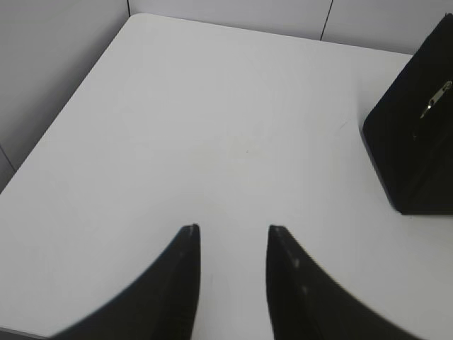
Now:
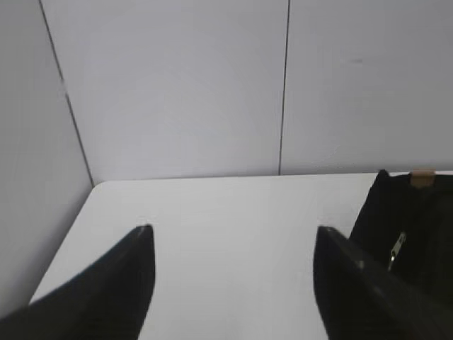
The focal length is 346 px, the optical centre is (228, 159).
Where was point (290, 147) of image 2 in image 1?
[343, 10]
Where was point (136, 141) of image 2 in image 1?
out of view
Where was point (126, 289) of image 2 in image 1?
on the gripper
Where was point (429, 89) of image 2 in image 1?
out of view
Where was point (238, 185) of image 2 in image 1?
[279, 43]
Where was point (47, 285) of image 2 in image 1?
[85, 89]
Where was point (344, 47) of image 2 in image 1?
out of view
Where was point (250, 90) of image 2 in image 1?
out of view
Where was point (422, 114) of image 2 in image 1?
out of view
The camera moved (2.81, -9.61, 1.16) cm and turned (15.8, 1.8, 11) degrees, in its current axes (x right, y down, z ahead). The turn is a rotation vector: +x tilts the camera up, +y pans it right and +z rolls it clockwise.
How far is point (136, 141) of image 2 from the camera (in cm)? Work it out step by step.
Match in image 1: out of view, so can't triangulate
Depth by eye ≈ 67.4 cm
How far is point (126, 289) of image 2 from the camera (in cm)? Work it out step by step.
Match in image 1: it moves with the camera, so can't triangulate
Depth by eye ≈ 9.3 cm
